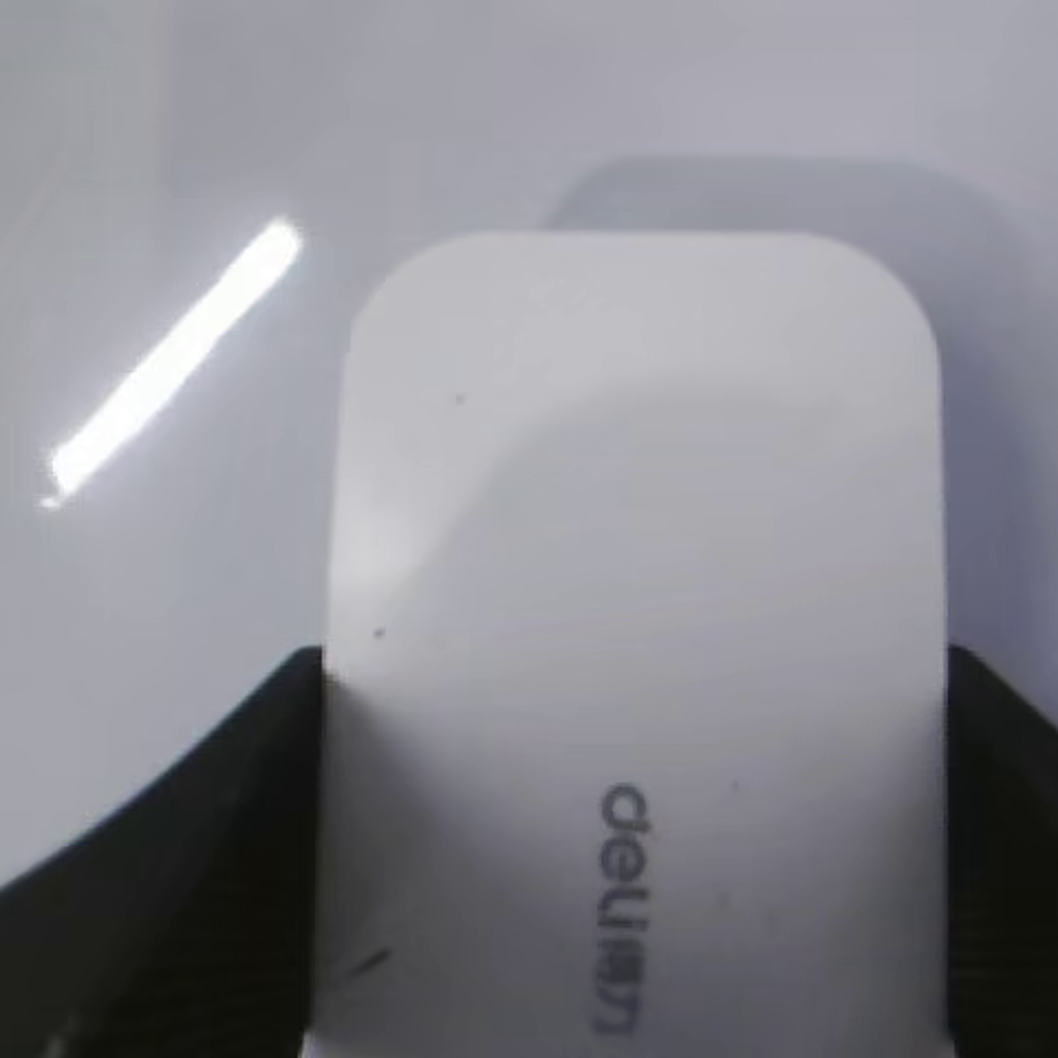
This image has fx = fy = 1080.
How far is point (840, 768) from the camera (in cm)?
10.4
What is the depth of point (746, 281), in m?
0.108
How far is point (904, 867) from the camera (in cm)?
10.4
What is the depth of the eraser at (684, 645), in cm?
10.6
